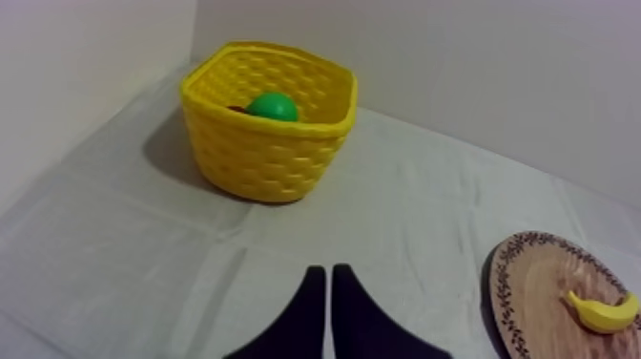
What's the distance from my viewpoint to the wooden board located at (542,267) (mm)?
It's roughly 407 mm from the lens.
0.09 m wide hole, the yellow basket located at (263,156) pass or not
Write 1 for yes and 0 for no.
0
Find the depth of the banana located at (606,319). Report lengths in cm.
The banana located at (606,319) sits about 32.1 cm away.
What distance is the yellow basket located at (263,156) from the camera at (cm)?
It's 35.0 cm away.
